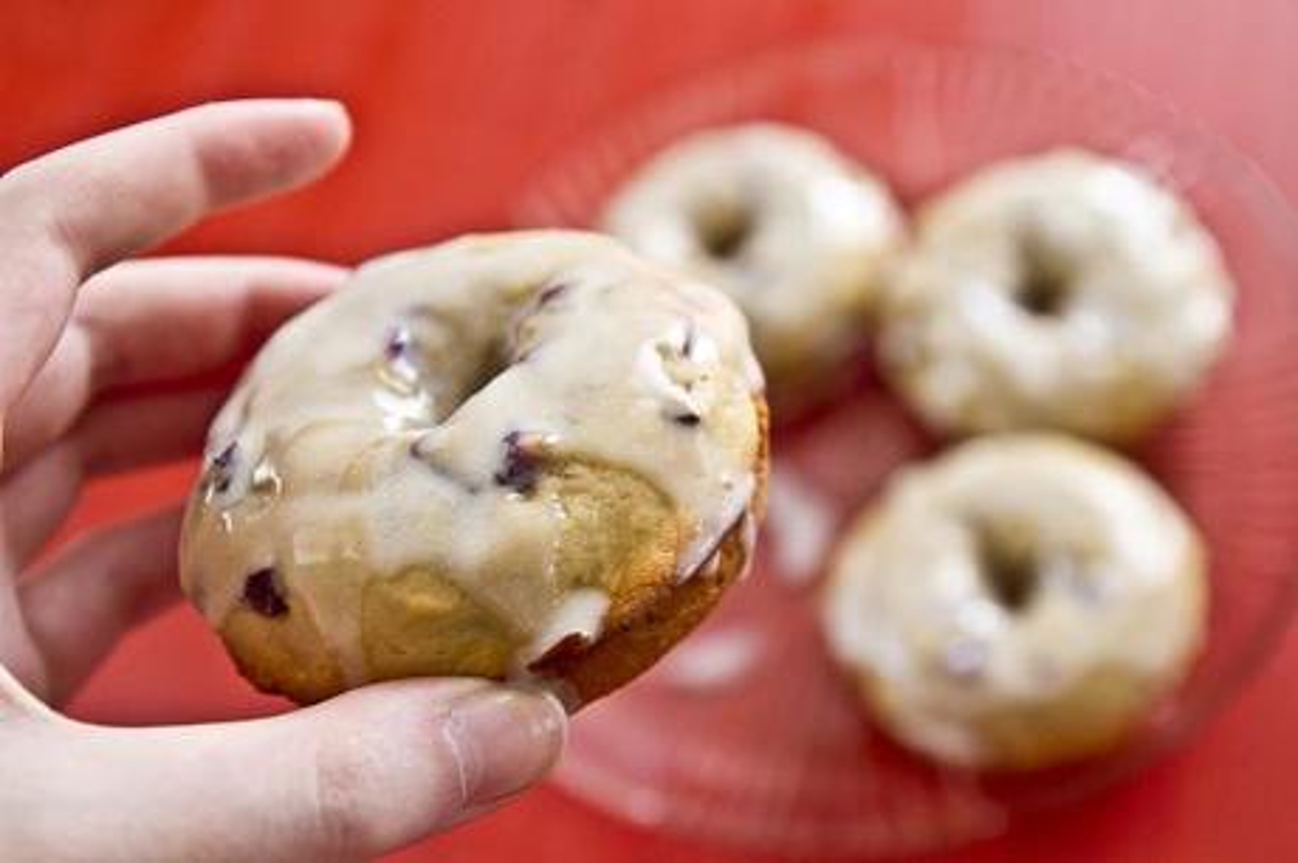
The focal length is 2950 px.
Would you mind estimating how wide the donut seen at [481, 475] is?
Approximately 7.8cm
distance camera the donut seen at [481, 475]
Approximately 37.4cm
